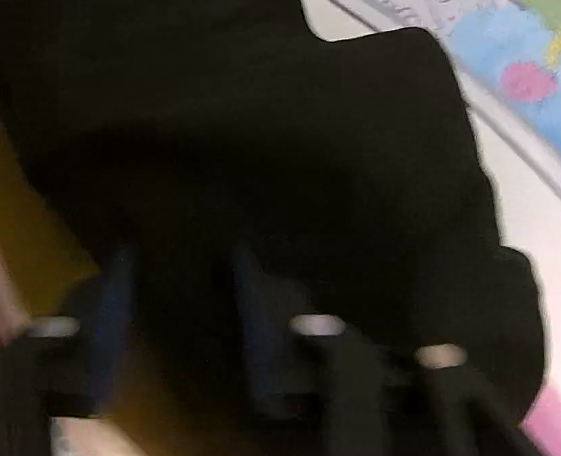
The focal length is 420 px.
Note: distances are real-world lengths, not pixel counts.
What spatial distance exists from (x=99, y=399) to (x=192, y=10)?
225 millimetres

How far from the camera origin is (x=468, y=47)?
0.805ft

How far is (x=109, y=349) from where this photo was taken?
7.9 centimetres

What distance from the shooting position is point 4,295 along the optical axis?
14.6 centimetres

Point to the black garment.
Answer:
[246, 142]

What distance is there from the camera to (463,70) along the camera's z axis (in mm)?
255

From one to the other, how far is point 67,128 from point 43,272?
5.6 cm

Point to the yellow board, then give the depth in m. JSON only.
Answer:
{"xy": [36, 223], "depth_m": 0.144}

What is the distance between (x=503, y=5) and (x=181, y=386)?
0.275m

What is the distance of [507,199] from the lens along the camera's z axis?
0.261 metres

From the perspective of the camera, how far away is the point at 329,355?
7.8cm

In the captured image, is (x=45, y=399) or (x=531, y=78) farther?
(x=531, y=78)

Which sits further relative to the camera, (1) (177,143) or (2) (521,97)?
(2) (521,97)

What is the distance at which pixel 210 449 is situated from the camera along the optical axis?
0.405ft

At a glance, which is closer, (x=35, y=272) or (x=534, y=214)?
(x=35, y=272)

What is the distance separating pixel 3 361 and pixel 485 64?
11.48 inches

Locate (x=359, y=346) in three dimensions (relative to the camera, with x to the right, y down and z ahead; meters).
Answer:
(0.017, 0.024, 0.081)

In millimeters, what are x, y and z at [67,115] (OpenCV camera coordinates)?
(-75, -39, 130)

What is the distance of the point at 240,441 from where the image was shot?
12.6 cm
